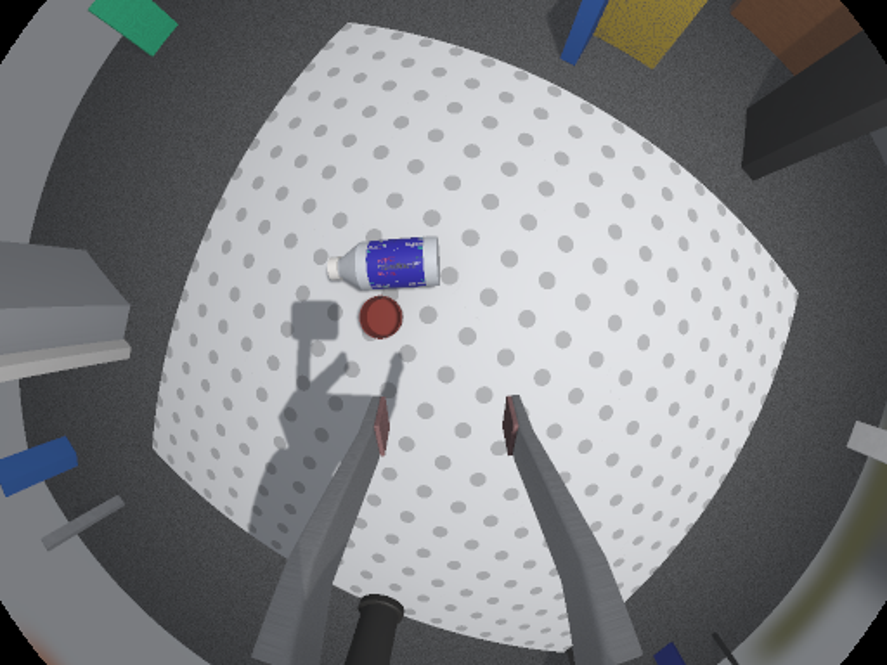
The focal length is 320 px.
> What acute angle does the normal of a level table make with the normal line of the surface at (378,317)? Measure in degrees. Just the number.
1
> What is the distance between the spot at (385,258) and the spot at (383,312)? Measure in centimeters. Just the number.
8.3
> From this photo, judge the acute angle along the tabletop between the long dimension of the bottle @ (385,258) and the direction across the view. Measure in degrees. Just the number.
2
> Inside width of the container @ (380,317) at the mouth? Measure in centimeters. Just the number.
5.2
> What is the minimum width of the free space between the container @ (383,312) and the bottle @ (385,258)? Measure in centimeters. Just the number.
0.8
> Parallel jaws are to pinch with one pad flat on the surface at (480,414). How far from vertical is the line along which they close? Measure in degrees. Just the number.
0
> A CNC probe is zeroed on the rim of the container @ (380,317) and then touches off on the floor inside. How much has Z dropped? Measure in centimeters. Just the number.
2.3
